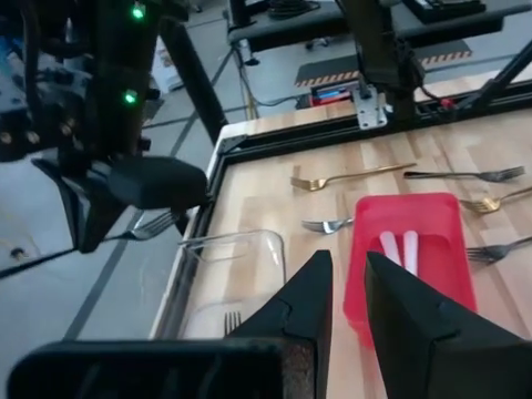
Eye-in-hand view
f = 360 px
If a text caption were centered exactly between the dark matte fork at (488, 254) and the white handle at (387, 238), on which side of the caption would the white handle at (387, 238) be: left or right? Left.
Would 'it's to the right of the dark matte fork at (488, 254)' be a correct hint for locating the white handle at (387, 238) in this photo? No.
